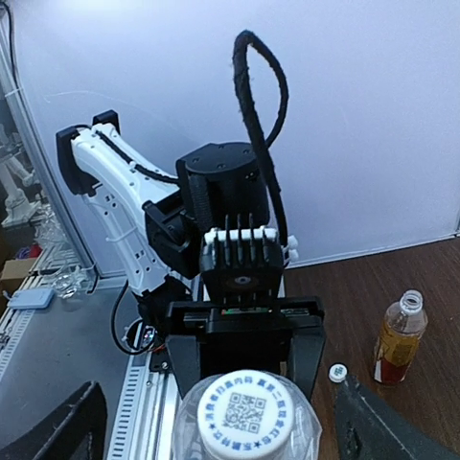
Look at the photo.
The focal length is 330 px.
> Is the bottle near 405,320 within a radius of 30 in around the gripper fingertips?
yes
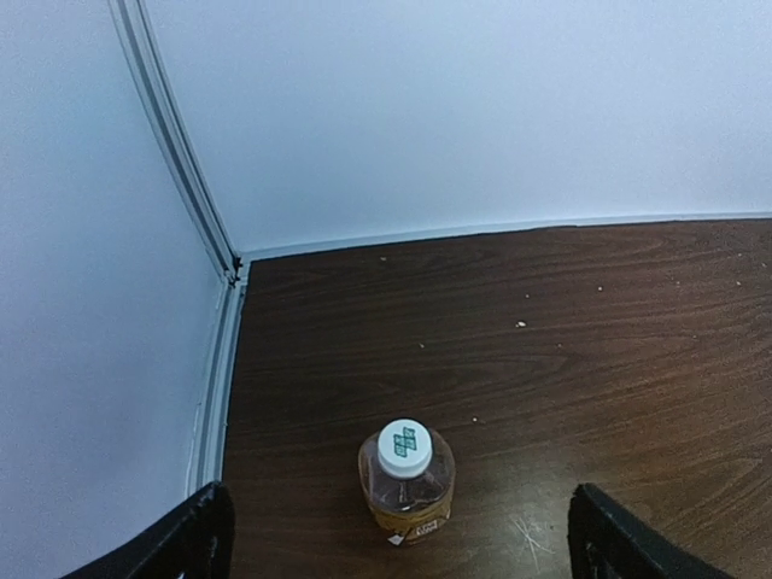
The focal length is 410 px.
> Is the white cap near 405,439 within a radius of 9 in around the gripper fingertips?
yes
